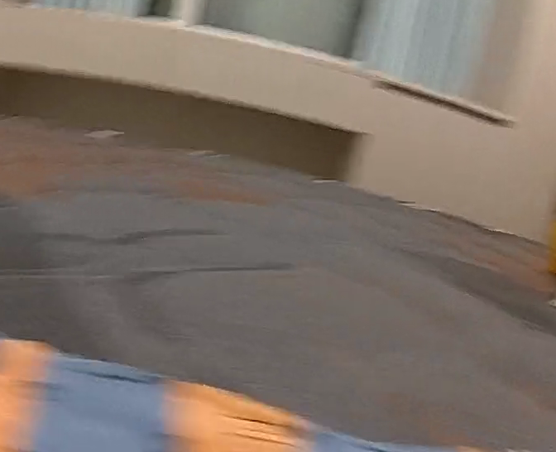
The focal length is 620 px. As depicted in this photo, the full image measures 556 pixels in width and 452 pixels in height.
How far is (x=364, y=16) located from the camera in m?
2.641

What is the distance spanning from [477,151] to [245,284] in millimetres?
1730

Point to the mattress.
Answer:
(257,266)

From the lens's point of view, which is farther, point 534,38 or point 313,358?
point 534,38

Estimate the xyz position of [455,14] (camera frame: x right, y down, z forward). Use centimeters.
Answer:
(73.5, -89.8, 238.5)

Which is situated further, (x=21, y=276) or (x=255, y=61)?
(x=255, y=61)

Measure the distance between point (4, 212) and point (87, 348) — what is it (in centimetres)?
30.2

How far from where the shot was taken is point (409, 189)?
2.039 metres

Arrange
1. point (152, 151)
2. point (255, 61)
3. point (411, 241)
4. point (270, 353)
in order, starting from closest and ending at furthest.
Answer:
point (270, 353) → point (411, 241) → point (152, 151) → point (255, 61)

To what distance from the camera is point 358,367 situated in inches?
14.25

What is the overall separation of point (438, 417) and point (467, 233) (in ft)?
3.389

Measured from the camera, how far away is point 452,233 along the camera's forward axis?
1.186 meters

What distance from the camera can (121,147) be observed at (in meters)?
1.302

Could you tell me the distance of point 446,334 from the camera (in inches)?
19.11

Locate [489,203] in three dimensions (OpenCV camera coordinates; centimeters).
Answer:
(73.2, -9.9, 205.7)

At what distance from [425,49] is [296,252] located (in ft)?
6.555

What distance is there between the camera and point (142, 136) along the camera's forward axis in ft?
7.331

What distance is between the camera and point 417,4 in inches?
93.17
